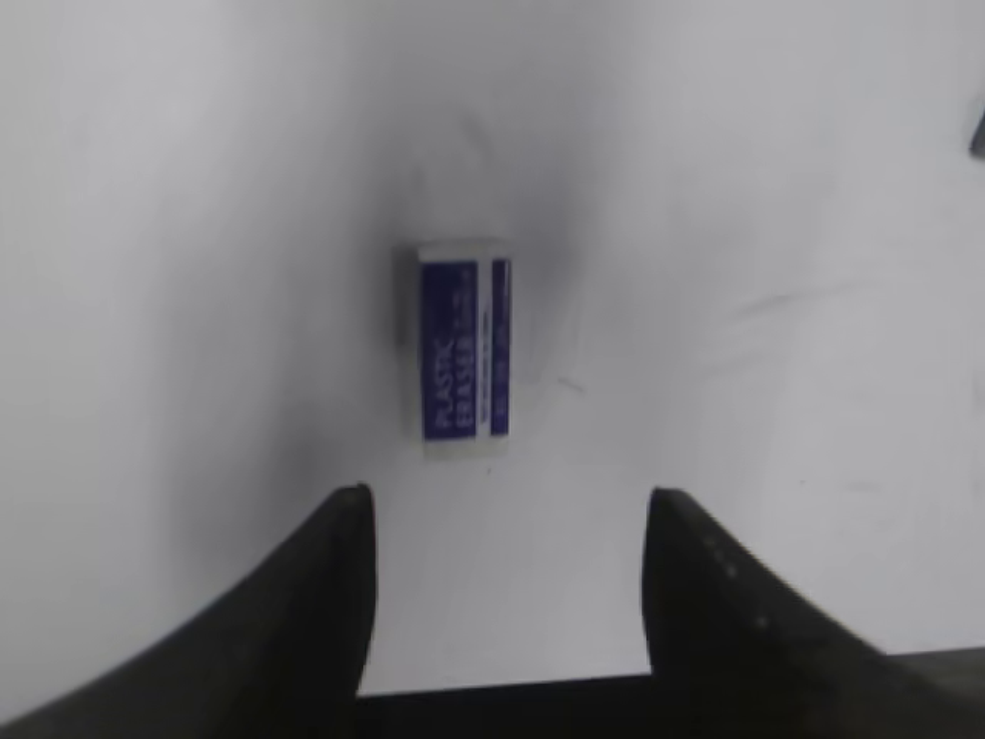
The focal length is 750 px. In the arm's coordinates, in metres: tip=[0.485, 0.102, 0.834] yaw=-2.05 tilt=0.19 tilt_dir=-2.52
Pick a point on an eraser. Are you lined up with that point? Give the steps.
Eraser: at (459, 344)
Going straight down, the gripper lands at: (465, 384)
Offset right in the picture ≈ -0.001 m
Offset up in the picture ≈ 0.009 m
Picture right, in the arm's axes = (cos(yaw), sin(yaw)) = (cos(-2.05), sin(-2.05)) = (-0.461, -0.887)
Picture up, in the arm's axes = (-sin(yaw), cos(yaw)) = (0.887, -0.461)
Move = offset right × picture right + offset up × picture up = -0.001 × (-0.461, -0.887) + 0.009 × (0.887, -0.461) = (0.008, -0.003) m
New position = tip + move = (0.485, 0.102) + (0.008, -0.003) = (0.493, 0.099) m
Length of the move = √(0.008² + (-0.003)²) = 0.009 m
Lined up (within 0.02 m)? 0.009 < 0.02, so yes
